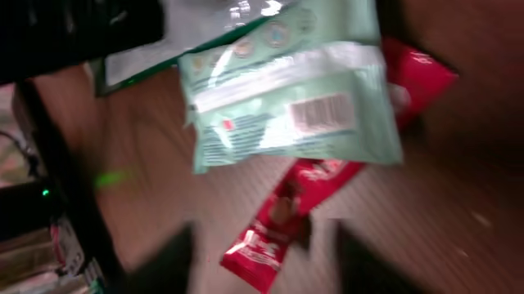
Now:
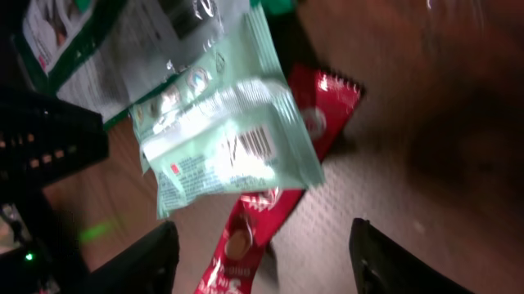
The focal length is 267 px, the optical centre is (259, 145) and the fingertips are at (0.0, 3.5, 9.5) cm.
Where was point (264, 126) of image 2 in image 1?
[346, 93]
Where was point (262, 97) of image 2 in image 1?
[351, 62]
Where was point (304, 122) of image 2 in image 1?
[389, 96]
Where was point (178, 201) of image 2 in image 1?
[223, 158]
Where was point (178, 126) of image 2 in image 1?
[245, 80]
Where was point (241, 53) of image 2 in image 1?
[335, 12]
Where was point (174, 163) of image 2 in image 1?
[228, 119]
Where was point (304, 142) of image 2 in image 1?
[386, 116]
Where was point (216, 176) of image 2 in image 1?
[278, 136]
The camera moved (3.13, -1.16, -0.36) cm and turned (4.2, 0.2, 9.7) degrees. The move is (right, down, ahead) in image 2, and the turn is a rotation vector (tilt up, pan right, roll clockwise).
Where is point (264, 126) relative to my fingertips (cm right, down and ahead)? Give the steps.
In image 1: (346, 93)
Lens distortion: small
With the camera's turn undone = (346, 93) rotated by (-4.2, -0.2, -9.7) degrees = (336, 99)
Parallax in x = 336 - 264 = 72 px
Pixels from centre = 336 - 259 = 77 px
Depth = (focal length * move right - pixels from centre * move ahead) / parallax = (267 * 3.13 - 77 * (-0.36)) / 72 = (835.71 - (-27.72)) / 72 = 863.43 / 72 = 12.0 cm
Right of the camera = (x - centre x) * depth / focal length = (264 - 259) * 12.0 / 267 = 0.2 cm
Down from the camera = (y - centre y) * depth / focal length = (126 - 145) * 12.0 / 267 = -0.9 cm
Offset = (right, down, depth) - fingertips = (0.2, -0.9, 12.0) - (0.0, 3.5, 9.5) = (0.2, -4.4, 2.5) cm
Between the fingers? no
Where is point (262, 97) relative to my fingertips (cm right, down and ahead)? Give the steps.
In image 1: (351, 62)
Lens distortion: small
With the camera's turn undone = (351, 62) rotated by (-4.2, -0.2, -9.7) degrees = (335, 69)
Parallax in x = 335 - 262 = 73 px
Pixels from centre = 335 - 259 = 76 px
Depth = (focal length * move right - pixels from centre * move ahead) / parallax = (267 * 3.13 - 76 * (-0.36)) / 73 = (835.71 - (-27.36)) / 73 = 863.07 / 73 = 11.8 cm
Right of the camera = (x - centre x) * depth / focal length = (262 - 259) * 11.8 / 267 = 0.1 cm
Down from the camera = (y - centre y) * depth / focal length = (97 - 145) * 11.8 / 267 = -2.1 cm
Offset = (right, down, depth) - fingertips = (0.1, -2.1, 11.8) - (0.0, 3.5, 9.5) = (0.1, -5.6, 2.3) cm
Between the fingers? no
